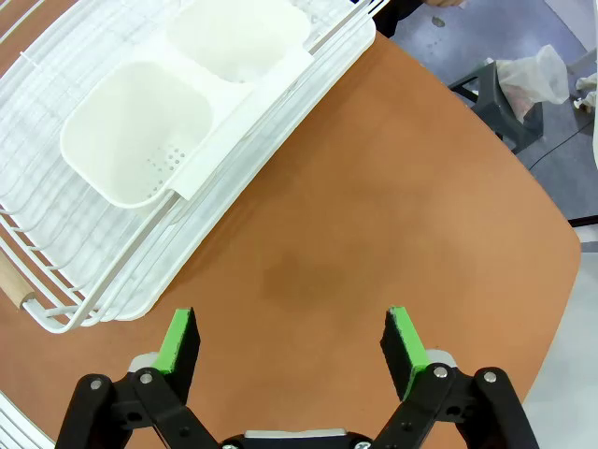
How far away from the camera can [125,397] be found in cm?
8.9

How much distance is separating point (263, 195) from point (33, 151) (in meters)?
0.25

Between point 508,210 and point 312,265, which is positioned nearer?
point 312,265

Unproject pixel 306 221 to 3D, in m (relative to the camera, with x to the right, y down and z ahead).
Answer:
(0.006, -0.009, 0.305)

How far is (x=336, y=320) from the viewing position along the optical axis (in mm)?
300

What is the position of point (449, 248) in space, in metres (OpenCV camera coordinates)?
(0.155, 0.018, 0.327)

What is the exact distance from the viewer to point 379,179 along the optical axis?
322mm

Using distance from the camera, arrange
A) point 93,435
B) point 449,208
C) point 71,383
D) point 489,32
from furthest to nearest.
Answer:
point 489,32 → point 449,208 → point 71,383 → point 93,435

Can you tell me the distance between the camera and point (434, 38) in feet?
4.34

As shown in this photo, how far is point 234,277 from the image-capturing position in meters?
0.29

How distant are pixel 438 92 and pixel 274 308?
11.62 inches

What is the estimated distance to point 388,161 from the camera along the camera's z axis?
326 millimetres

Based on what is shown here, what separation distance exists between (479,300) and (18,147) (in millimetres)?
524

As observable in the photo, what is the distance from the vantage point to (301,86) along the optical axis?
302mm

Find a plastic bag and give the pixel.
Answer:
(523,79)

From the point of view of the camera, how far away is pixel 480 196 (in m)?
0.34

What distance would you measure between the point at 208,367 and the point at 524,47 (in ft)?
7.19

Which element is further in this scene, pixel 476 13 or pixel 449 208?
pixel 476 13

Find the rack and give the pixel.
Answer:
(141, 158)
